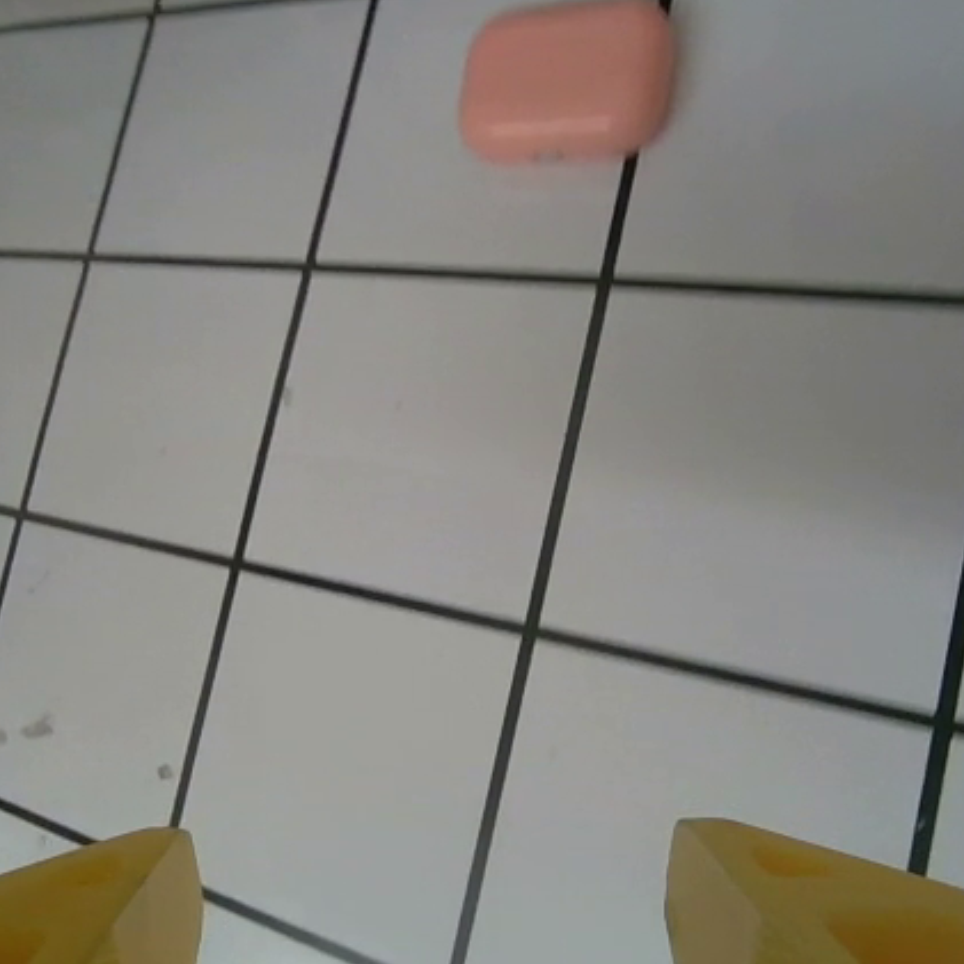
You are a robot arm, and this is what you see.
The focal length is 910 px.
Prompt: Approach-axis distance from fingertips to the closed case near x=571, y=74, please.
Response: about 0.209 meters

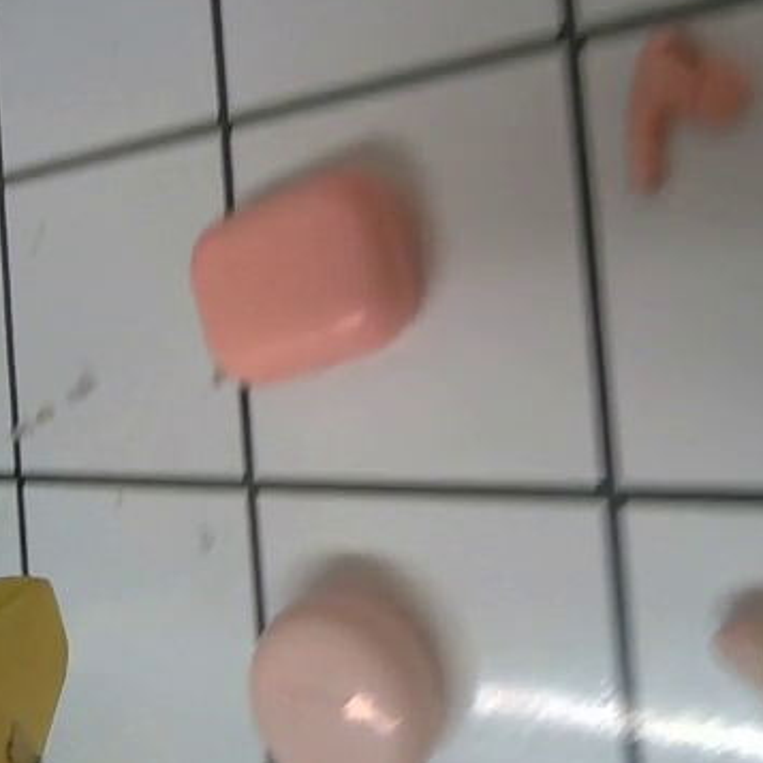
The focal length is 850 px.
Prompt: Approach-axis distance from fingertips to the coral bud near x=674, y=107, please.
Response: about 0.102 meters

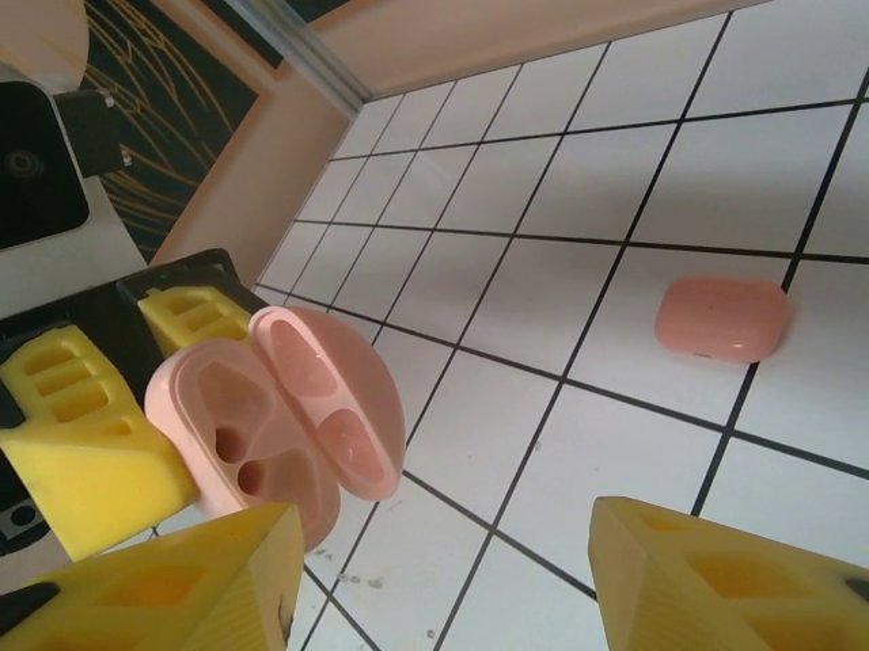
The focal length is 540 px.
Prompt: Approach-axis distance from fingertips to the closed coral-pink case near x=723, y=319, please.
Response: about 0.172 meters

